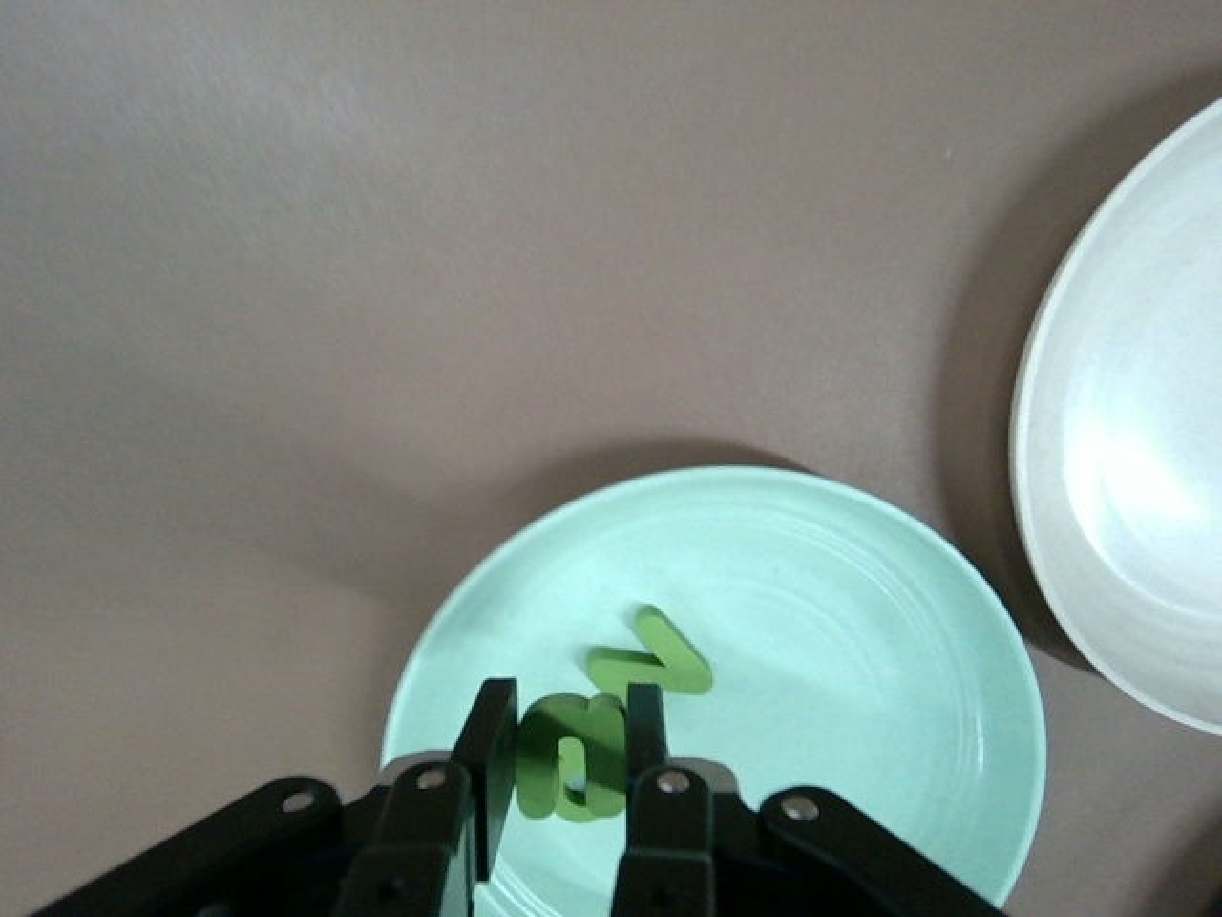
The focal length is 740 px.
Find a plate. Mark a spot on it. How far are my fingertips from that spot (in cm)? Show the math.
Where the fingertips would meet: pixel (570, 746), depth: about 16.4 cm
Plate: pixel (867, 660), depth: about 23.7 cm
Ahead = object depth - fingertip depth = 23.7 - 16.4 = 7.3 cm
Right of the fingertips: about 9.1 cm
Down from the fingertips: about 0.0 cm
Distance = sqrt(ahead^2 + right^2 + down^2) = sqrt(7.3^2 + 9.1^2 + 0.0^2) = 11.7 cm
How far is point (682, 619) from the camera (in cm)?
23.3
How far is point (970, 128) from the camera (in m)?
0.21
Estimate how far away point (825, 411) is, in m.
0.23
